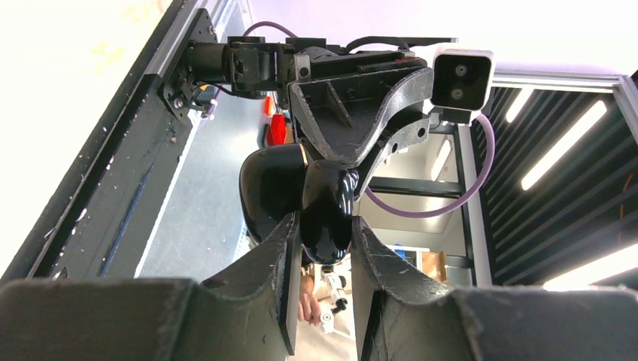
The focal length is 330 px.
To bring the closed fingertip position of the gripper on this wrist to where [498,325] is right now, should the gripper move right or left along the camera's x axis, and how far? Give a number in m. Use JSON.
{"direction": "right", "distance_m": 0.017}

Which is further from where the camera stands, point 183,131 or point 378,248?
point 183,131

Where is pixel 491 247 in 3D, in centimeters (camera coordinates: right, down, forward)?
(206.7, 83.1, 399.2)

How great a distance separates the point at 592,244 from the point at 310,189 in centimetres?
318.6

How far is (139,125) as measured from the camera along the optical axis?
40.6 cm

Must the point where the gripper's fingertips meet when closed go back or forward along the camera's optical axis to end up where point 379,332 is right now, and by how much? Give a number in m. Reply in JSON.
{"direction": "back", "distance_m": 0.086}

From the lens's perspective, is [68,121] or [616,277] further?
[616,277]

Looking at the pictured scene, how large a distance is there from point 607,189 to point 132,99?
306.3 cm

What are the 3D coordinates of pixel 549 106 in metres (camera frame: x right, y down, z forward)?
(2.200, -0.724, 3.143)

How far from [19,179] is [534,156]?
153.66 inches

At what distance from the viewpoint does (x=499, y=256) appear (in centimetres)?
380.4

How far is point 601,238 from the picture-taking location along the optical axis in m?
2.403

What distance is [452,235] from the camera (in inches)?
169.61

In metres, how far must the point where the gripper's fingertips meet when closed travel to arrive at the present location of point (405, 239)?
4.581

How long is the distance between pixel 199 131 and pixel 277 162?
18.59 inches

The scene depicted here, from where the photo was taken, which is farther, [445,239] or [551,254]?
[445,239]

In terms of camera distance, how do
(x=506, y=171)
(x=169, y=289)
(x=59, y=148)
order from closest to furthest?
(x=169, y=289) → (x=59, y=148) → (x=506, y=171)

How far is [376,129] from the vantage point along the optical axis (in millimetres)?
182

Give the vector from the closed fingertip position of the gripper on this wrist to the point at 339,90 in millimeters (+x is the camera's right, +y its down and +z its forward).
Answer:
(10, -78, 65)

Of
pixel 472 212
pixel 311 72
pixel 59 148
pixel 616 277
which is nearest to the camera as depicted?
pixel 311 72

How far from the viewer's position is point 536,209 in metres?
3.245

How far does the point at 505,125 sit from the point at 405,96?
4.293 meters

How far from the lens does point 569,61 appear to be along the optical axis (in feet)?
2.569

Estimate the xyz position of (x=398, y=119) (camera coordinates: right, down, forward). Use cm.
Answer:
(5.3, -4.3, 23.2)

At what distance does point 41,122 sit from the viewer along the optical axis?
11.02 inches

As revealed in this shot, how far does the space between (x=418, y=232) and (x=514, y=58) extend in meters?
3.945

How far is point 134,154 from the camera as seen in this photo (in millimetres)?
401
